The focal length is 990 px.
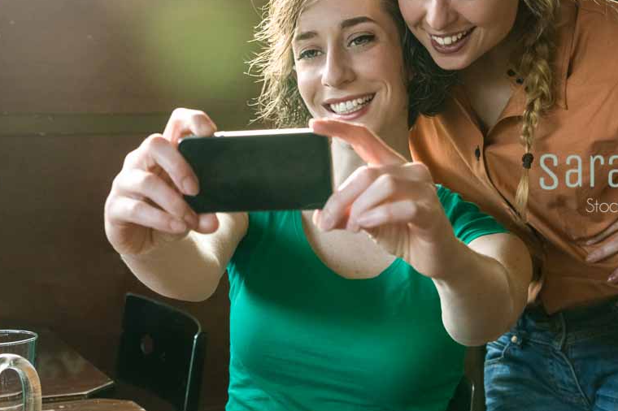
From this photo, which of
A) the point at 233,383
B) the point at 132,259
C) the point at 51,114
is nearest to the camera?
the point at 132,259

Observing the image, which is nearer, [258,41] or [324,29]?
[324,29]

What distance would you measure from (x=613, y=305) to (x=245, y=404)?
1.96 feet

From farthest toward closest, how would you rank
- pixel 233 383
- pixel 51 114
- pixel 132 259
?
pixel 51 114 → pixel 233 383 → pixel 132 259

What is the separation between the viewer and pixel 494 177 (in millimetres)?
1537

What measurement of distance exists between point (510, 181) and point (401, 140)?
7.2 inches

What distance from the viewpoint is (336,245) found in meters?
1.46

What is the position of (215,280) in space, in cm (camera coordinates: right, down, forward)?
(-13, 10, 138)

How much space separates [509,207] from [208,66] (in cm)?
124

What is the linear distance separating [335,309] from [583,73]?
1.75 feet

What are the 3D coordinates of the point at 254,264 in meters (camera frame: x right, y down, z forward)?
(-0.08, 0.08, 1.43)

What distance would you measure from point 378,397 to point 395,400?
24 millimetres

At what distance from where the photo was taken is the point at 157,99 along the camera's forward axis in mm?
2516

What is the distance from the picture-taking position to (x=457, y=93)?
62.3 inches

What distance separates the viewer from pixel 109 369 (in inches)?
99.8

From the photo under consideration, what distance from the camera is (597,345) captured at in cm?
154

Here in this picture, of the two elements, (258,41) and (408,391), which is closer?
(408,391)

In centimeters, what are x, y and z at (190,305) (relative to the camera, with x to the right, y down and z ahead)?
(-31, 26, 260)

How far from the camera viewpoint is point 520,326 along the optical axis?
1607 millimetres

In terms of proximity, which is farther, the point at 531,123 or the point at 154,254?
the point at 531,123

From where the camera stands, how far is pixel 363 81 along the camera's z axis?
1424mm

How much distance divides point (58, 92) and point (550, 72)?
4.44 ft

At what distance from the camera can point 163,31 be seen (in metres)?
2.50
